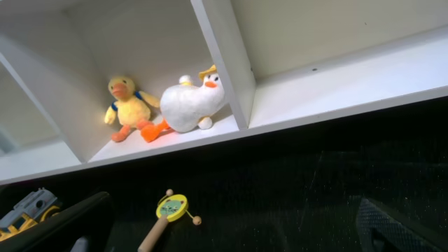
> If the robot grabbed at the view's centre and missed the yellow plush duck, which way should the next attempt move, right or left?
Left.
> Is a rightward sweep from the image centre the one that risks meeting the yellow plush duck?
No.
